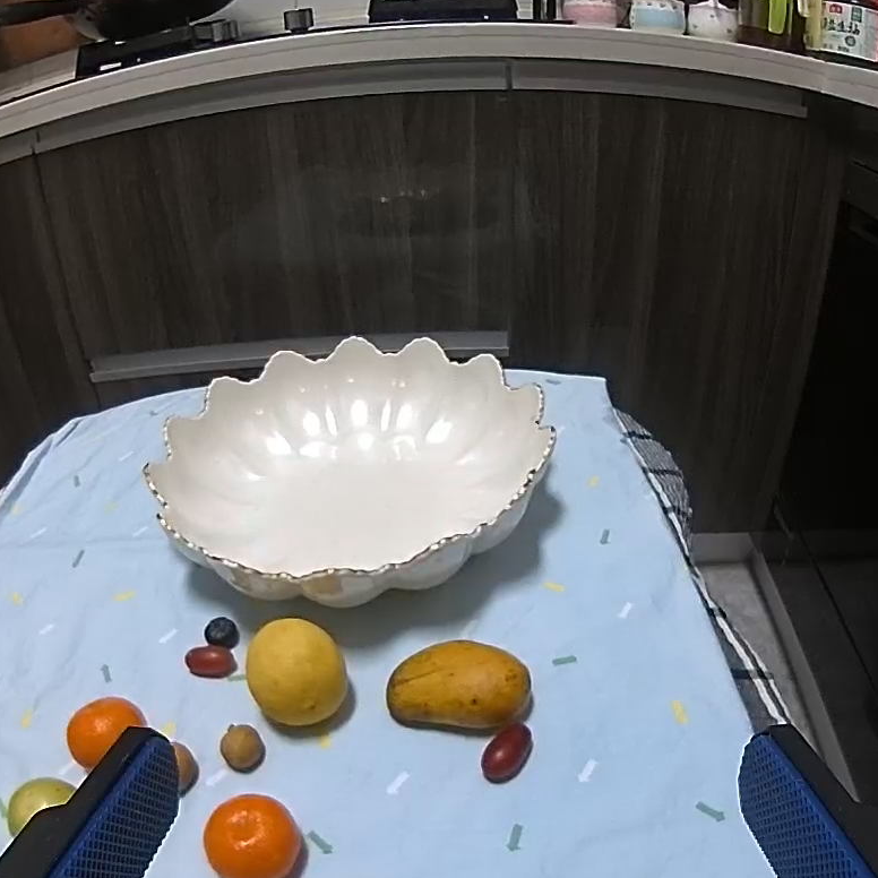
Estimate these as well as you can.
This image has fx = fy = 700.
Query: If the scalloped white bowl located at column 349, row 474 is the reference, is the mango farther from the camera or closer?
(a) closer
(b) farther
Result: a
Query: Someone wants to drag the mango to the tiny blueberry. Do they drag it right or left in the picture?
(a) left
(b) right
Result: a
Query: Is the 2.3cm opening of the gripper too small for the mango?
(a) Yes
(b) No
Result: a
Query: What should the robot do to move the scalloped white bowl located at column 349, row 474 to where the tiny blueberry located at column 221, row 629 is? Give the distances along the camera's left/right, up/down and forward/back.
(a) 6.1cm left; 10.5cm down; 13.1cm back
(b) 6.1cm right; 10.5cm down; 13.1cm back
(c) 6.1cm right; 10.5cm up; 13.1cm back
(d) 6.1cm left; 10.5cm up; 13.1cm back
Result: a
Query: Image-space vertical direction of the mango relative to the scalloped white bowl located at column 349, row 474: up or down?
(a) up
(b) down
Result: b
